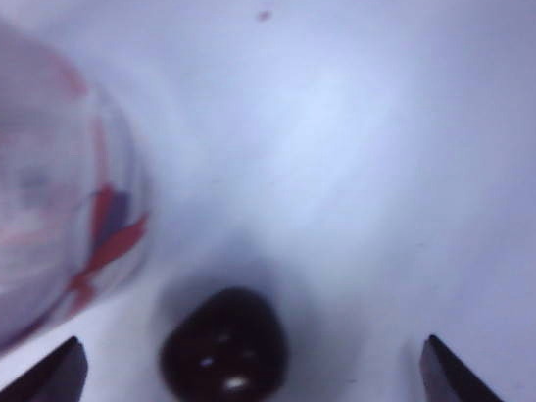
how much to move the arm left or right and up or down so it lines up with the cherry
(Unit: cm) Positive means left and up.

(0.7, -0.5)

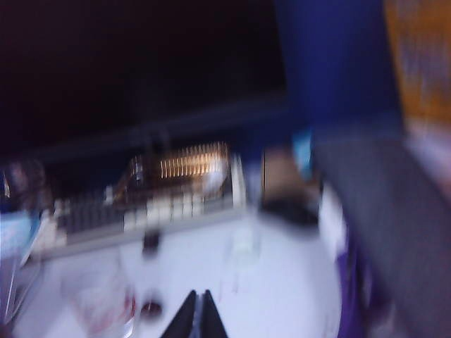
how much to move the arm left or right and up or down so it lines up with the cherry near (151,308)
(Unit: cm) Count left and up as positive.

(10.5, -32.2)

